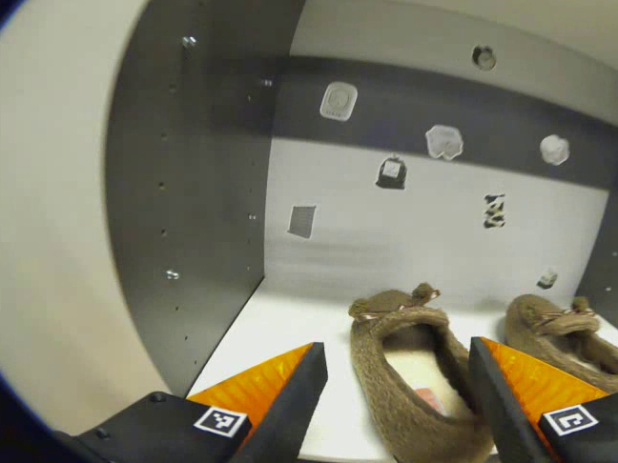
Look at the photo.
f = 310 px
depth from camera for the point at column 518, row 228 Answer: 274 mm
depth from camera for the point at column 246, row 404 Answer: 96 mm
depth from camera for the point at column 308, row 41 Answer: 222 mm
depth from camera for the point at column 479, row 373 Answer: 112 mm
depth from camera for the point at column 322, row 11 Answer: 207 mm
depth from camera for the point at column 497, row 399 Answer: 82 mm
